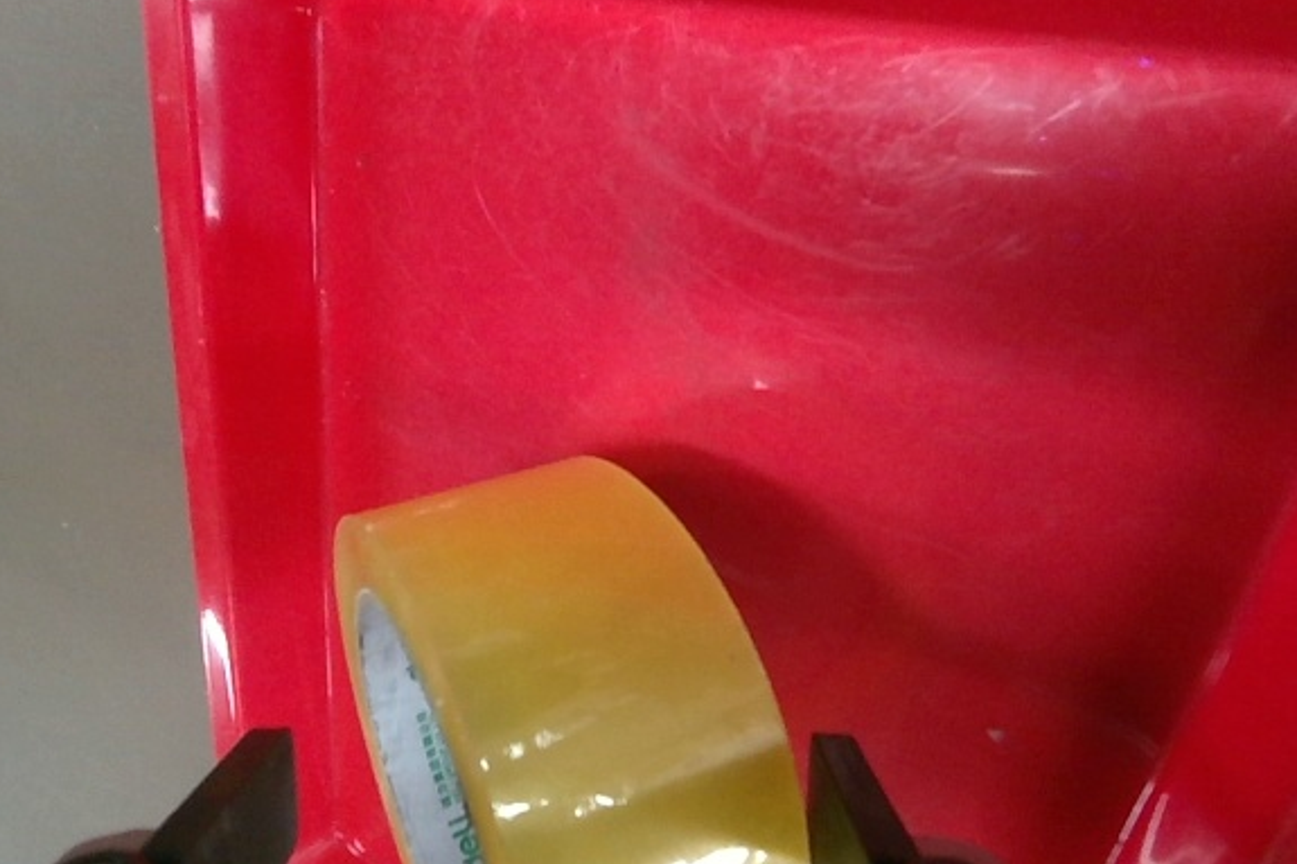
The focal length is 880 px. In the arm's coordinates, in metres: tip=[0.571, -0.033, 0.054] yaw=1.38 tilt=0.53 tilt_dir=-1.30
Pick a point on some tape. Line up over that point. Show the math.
Tape: pixel (580, 754)
Where the gripper would land: (680, 614)
Error right in the picture ≈ 0.019 m (measured parallel to the ground, though from here the point appears left of the landing spot)
Error up in the picture ≈ 0.025 m (measured parallel to the ground, though from here the point appears below the landing spot)
Picture right, in the arm's axes = (cos(yaw), sin(yaw)) = (cos(1.38), sin(1.38)) = (0.190, 0.982)
Picture up, in the arm's axes = (-sin(yaw), cos(yaw)) = (-0.982, 0.190)
Move = error right × picture right + error up × picture up = 0.019 × (0.190, 0.982) + 0.025 × (-0.982, 0.190) = (-0.021, 0.023) m
New position = tip + move = (0.571, -0.033) + (-0.021, 0.023) = (0.550, -0.010) m
Length of the move = √((-0.021)² + 0.023²) = 0.031 m
Lined up before the move (within 0.02 m)? 0.031 ≥ 0.02, so no
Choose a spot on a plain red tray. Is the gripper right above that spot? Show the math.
Plain red tray: pixel (901, 224)
Where the gripper would land: (680, 614)
Error right in the picture ≈ 0.043 m
Error up in the picture ≈ 0.094 m
Picture right, in the arm's axes = (cos(yaw), sin(yaw)) = (cos(1.38), sin(1.38)) = (0.190, 0.982)
Picture up, in the arm's axes = (-sin(yaw), cos(yaw)) = (-0.982, 0.190)
Move = error right × picture right + error up × picture up = 0.043 × (0.190, 0.982) + 0.094 × (-0.982, 0.190) = (-0.084, 0.060) m
New position = tip + move = (0.571, -0.033) + (-0.084, 0.060) = (0.487, 0.027) m
Length of the move = √((-0.084)² + 0.060²) = 0.103 m
Lined up (within 0.02 m)? 0.103 ≥ 0.02, so no
